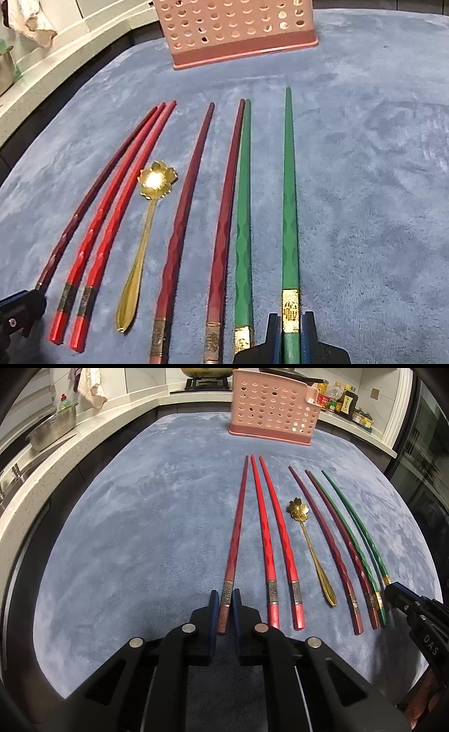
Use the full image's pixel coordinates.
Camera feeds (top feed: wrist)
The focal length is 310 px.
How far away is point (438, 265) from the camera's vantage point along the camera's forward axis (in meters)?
0.12

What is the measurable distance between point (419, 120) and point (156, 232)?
0.661 ft

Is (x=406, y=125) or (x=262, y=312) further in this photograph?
(x=406, y=125)

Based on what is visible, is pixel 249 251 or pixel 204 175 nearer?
pixel 249 251

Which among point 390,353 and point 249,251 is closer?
point 390,353

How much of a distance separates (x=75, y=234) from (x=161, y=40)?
1.562 feet

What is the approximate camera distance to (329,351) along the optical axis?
0.273 feet

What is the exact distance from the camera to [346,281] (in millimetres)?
129

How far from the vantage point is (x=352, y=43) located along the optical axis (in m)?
0.33

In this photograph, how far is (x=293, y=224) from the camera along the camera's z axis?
0.520ft

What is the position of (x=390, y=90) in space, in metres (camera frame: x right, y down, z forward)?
(0.137, -0.087, 0.236)

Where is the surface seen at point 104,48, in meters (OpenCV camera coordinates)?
(-0.305, -0.334, 0.675)

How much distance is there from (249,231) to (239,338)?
0.197 ft

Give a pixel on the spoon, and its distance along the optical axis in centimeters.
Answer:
[145, 231], 19.3 centimeters

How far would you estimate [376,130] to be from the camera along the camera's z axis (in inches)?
7.89

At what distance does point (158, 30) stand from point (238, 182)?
2.413 ft

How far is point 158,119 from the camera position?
0.29 metres

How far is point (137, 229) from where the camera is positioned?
197mm
